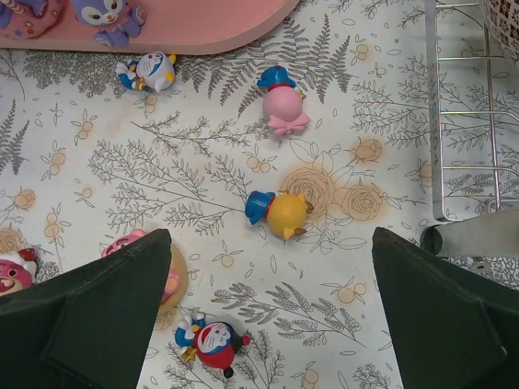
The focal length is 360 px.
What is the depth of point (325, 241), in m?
0.26
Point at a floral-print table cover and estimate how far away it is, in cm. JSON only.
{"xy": [88, 161], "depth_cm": 30.1}
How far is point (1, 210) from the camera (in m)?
0.30
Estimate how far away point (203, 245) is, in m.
0.27
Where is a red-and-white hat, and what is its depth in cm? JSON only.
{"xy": [26, 257], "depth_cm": 27.9}
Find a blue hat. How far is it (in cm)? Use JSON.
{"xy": [275, 75], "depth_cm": 26.9}
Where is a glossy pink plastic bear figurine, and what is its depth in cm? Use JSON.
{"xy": [283, 101], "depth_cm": 26.0}
